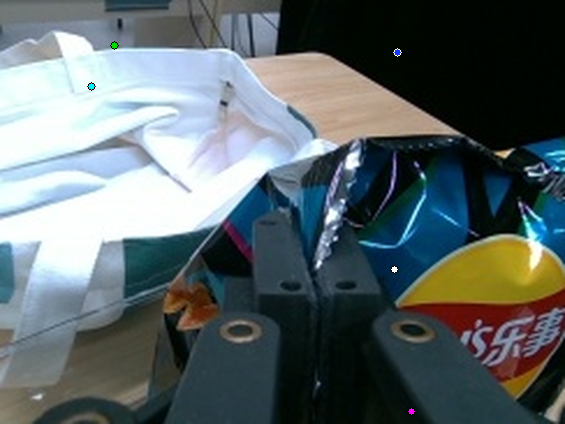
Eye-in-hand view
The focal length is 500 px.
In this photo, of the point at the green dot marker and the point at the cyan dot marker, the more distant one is the point at the green dot marker.
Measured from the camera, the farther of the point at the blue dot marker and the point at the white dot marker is the point at the blue dot marker.
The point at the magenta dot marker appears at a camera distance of 6.1 cm.
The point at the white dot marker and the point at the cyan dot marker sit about 34.9 cm from each other.
